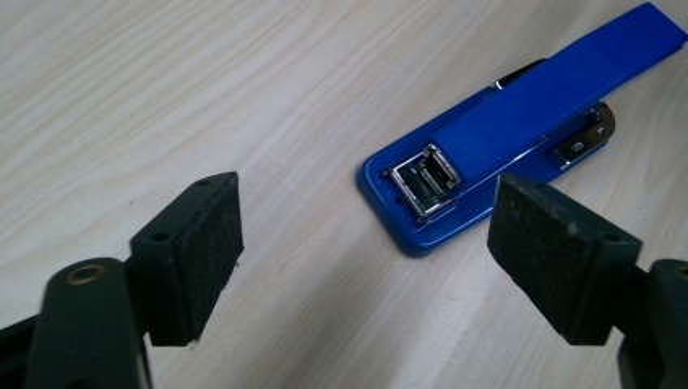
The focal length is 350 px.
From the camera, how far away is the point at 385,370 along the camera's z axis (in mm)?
132

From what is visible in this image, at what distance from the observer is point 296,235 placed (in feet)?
0.48

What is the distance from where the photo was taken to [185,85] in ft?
0.55

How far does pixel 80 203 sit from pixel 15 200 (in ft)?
0.08

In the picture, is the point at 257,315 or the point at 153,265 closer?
the point at 153,265

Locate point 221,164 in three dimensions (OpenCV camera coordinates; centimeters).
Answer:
(-5.4, -1.3, 15.5)

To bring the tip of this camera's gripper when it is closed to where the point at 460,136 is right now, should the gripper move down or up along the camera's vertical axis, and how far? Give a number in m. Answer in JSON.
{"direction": "up", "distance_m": 0.024}

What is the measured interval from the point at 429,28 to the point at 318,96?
0.08 meters

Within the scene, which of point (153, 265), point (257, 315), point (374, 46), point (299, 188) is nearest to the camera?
point (153, 265)

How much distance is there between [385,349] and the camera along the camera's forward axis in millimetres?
135

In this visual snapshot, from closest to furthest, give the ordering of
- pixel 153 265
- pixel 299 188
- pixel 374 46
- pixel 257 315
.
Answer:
pixel 153 265 < pixel 257 315 < pixel 299 188 < pixel 374 46

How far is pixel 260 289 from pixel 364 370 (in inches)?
1.96

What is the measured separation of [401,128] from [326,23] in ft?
0.25

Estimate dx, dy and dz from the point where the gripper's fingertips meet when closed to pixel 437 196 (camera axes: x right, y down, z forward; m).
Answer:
(0.029, -0.001, 0.036)

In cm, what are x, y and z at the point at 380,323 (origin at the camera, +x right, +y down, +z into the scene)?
(1.4, 5.1, 13.8)

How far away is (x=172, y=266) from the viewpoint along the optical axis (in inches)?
2.64

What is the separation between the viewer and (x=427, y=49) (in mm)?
198

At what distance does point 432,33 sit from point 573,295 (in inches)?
6.87

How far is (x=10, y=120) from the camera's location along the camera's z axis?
15.0cm

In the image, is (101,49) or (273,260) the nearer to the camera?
(273,260)

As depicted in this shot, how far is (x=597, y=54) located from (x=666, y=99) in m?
0.12

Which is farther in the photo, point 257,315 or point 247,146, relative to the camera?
point 247,146

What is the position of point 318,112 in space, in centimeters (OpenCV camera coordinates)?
(-1.2, -4.0, 17.2)

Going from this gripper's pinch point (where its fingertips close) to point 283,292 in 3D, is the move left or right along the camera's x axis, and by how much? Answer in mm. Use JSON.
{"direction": "left", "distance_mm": 34}

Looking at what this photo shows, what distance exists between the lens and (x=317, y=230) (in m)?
0.15

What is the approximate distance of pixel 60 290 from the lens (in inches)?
2.42

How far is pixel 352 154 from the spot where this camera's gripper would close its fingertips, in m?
0.06
